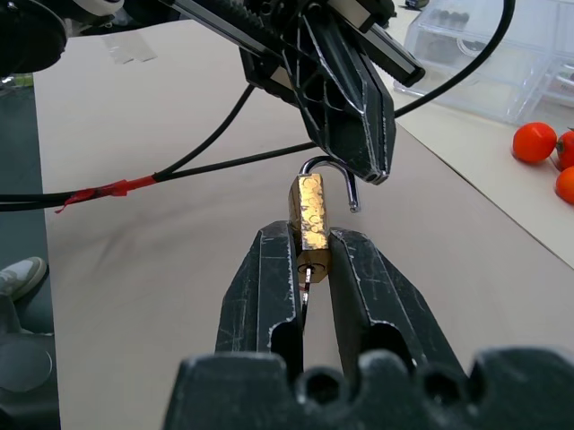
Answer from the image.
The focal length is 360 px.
[INFO] the surface at (x=271, y=54) z distance from camera: 150 millimeters
[INFO] depth order the brass padlock @ (x=309, y=215) vs the surface at (x=439, y=186) - farther: the surface at (x=439, y=186)
[INFO] deeper object, the surface at (x=106, y=47) vs the key @ (x=308, y=279): the surface at (x=106, y=47)
[INFO] which farther the surface at (x=355, y=53) or the surface at (x=130, y=340): the surface at (x=130, y=340)
[INFO] range to the surface at (x=558, y=318): 261 millimeters
[INFO] the surface at (x=408, y=131) depth value: 415 millimeters
[INFO] dist the surface at (x=355, y=53) to the key @ (x=308, y=279): 93 millimeters
